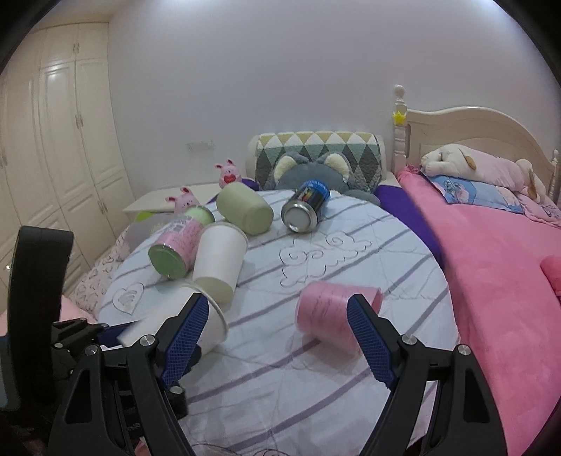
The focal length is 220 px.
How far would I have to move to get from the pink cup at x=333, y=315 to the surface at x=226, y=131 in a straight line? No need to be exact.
137 cm

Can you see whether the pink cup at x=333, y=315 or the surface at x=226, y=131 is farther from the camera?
the surface at x=226, y=131

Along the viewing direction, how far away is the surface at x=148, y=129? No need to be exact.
133 cm

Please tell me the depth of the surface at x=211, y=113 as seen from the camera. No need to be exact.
119 cm

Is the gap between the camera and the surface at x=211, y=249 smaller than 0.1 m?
no

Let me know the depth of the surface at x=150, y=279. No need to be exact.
30 cm

